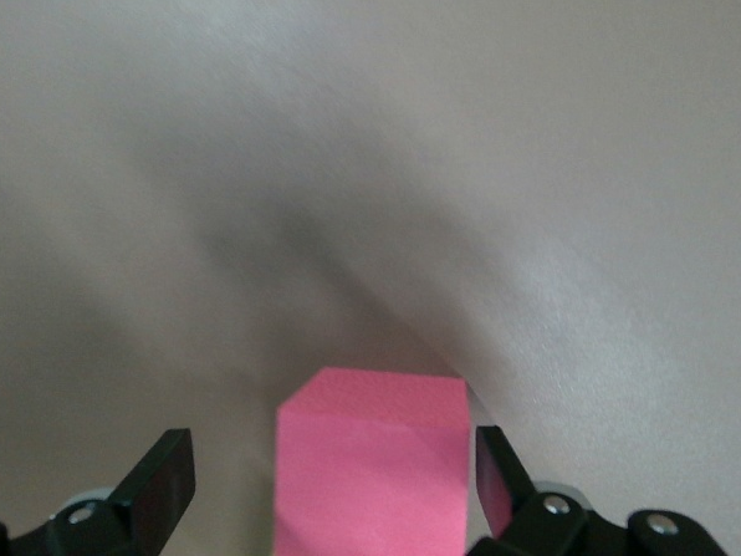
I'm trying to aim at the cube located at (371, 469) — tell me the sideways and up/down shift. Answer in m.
right by 0.012 meters, down by 0.001 meters

